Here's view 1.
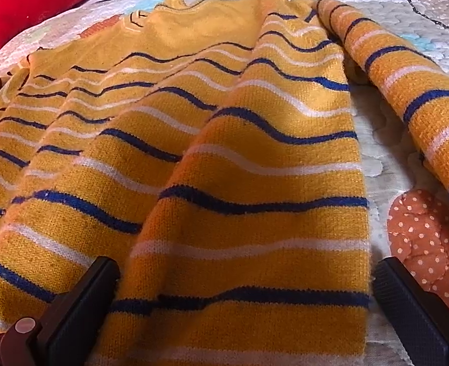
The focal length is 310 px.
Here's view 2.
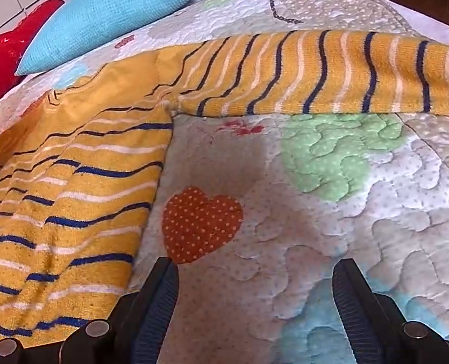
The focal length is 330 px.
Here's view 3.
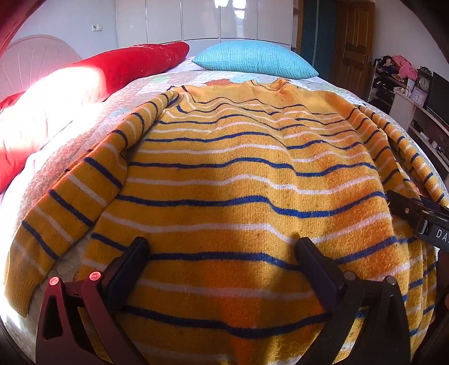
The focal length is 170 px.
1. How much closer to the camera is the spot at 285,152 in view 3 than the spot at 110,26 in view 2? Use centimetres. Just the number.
44.3
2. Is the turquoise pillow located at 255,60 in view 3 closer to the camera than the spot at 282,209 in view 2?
no
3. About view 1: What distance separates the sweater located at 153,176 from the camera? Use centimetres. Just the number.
14.0
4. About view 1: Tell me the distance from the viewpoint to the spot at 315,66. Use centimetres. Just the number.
16.5
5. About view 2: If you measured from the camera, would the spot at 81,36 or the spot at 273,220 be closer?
spot at 273,220
